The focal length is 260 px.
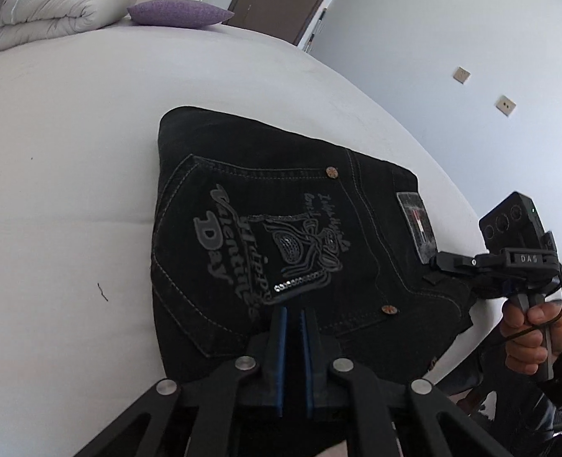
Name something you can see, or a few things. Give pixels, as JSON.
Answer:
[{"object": "purple pillow", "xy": [178, 14]}, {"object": "white bed", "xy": [62, 166]}, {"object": "folded duvet", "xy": [54, 11]}]

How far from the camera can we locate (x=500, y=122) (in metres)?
0.890

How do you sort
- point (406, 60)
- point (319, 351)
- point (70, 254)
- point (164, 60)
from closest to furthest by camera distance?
point (319, 351) → point (70, 254) → point (164, 60) → point (406, 60)

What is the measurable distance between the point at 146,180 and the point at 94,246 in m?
0.069

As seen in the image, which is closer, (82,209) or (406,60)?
(82,209)

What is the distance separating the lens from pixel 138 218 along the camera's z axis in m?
0.152

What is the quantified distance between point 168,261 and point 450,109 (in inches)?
63.59

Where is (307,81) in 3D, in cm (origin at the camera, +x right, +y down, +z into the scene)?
(6.0, -35.5, 55.6)

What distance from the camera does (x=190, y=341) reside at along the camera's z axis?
10.7cm

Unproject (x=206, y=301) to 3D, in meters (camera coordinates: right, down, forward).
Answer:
(-0.036, 0.035, 0.119)

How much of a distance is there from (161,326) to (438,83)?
5.766 feet

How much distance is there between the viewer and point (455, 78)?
3.560 feet

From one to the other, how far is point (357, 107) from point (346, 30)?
2.241 meters

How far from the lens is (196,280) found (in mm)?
123

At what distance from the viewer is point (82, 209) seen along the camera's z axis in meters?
0.138

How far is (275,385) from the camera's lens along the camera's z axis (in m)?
0.071

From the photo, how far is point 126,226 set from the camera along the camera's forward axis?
145 millimetres
